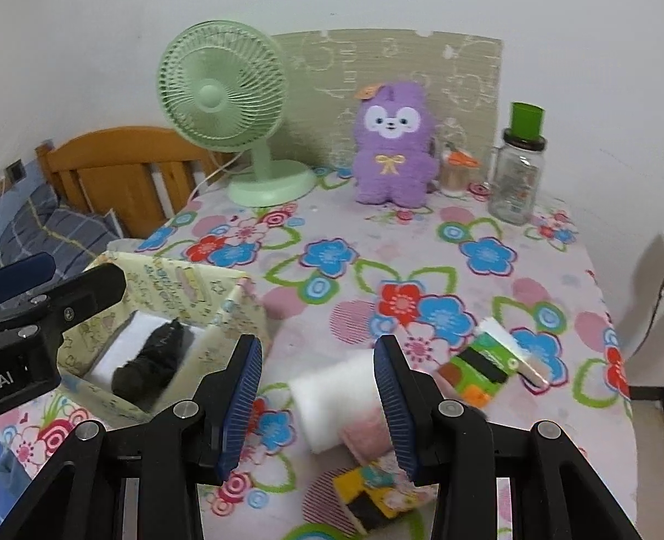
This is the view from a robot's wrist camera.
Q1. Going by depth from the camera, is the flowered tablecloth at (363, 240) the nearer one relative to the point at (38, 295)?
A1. No

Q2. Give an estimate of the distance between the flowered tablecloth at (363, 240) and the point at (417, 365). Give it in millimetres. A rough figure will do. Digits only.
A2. 214

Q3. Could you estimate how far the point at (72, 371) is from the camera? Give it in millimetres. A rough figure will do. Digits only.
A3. 270

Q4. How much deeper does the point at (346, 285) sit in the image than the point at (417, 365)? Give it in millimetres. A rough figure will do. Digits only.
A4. 94

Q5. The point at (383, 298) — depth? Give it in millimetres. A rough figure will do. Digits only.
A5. 383

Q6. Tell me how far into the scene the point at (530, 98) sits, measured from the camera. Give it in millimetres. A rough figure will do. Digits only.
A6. 471

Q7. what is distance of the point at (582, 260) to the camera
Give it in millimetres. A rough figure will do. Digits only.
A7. 407

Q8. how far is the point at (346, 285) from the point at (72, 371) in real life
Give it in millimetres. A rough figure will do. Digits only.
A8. 335

